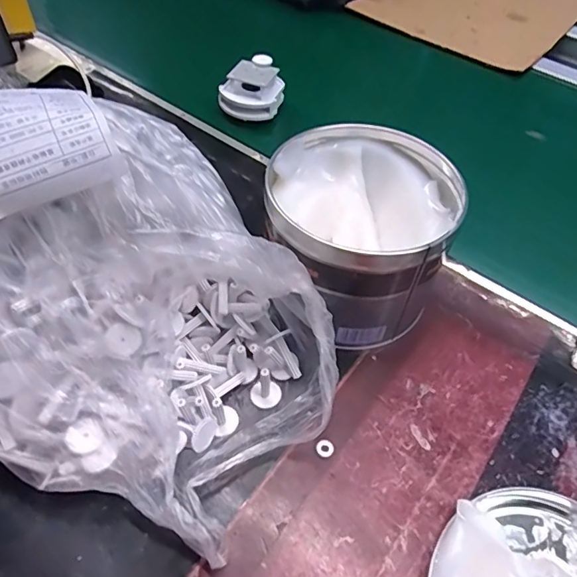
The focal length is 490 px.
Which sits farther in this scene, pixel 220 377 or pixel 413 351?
pixel 413 351

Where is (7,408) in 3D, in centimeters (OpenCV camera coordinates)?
(-14.7, 6.3, 25.4)

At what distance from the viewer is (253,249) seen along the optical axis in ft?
0.87

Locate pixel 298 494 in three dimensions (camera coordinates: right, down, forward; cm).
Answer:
(0.6, 12.1, 28.6)

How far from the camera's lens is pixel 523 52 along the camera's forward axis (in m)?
0.66

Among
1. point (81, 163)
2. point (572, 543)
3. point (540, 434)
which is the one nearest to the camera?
point (81, 163)

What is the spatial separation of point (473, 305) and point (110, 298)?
0.27 m

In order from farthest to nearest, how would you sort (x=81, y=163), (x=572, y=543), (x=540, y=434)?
(x=540, y=434) > (x=572, y=543) > (x=81, y=163)

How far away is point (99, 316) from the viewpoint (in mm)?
279

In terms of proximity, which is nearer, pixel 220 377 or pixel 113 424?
pixel 113 424

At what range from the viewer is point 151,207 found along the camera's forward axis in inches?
10.32

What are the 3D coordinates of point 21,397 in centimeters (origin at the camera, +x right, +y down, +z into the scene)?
(-14.2, 5.8, 25.9)

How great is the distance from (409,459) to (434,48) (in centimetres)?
59.8

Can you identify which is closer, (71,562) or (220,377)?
(71,562)

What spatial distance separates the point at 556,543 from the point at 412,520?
82 millimetres

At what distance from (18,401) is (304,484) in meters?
0.17

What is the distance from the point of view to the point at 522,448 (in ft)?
1.02

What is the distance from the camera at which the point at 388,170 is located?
35.6 cm

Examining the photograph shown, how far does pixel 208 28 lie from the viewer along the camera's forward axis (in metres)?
1.46

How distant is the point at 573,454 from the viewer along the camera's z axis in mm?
310

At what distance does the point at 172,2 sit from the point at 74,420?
56.78 inches

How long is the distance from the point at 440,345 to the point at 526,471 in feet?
0.32

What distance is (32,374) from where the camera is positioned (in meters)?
0.26
